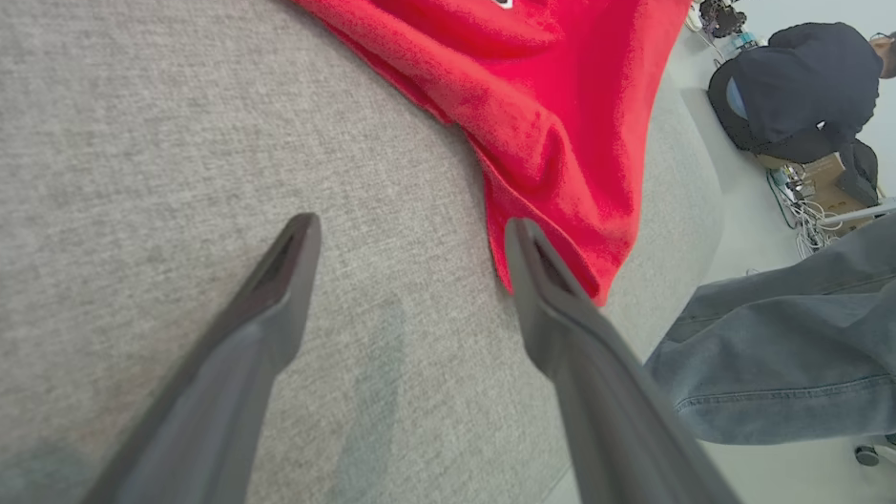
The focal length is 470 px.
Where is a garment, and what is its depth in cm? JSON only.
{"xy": [844, 345], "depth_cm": 47.5}
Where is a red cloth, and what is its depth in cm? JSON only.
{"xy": [527, 53], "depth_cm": 18.0}
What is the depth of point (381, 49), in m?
0.140
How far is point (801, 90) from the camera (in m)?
1.738
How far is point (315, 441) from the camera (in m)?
0.104
